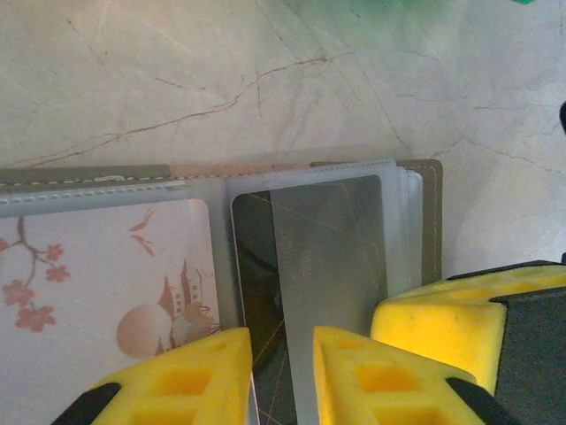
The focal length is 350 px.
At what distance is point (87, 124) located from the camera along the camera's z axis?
0.080m

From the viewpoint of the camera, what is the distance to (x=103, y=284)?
0.082 metres

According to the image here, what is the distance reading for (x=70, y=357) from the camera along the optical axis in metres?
0.078

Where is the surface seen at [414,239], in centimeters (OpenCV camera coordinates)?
(5.4, 1.0, 13.7)

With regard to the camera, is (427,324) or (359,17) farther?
(359,17)

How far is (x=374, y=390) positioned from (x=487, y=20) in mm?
178

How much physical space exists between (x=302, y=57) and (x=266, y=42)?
0.043ft

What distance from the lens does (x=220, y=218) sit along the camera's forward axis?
9.7cm

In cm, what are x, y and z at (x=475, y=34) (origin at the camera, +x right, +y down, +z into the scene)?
(9.1, -8.3, 15.9)

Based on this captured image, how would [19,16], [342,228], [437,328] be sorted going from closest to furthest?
[19,16] → [437,328] → [342,228]

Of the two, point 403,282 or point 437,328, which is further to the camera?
point 403,282

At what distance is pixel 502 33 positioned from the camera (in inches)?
6.73

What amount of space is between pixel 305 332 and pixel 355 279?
2.6 centimetres

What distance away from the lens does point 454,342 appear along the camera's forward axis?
0.092 meters

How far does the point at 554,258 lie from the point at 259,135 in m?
0.210

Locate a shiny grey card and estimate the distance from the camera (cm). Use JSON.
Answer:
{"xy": [329, 252], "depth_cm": 11.4}

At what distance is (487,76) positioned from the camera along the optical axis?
6.51 inches

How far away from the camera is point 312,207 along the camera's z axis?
110mm
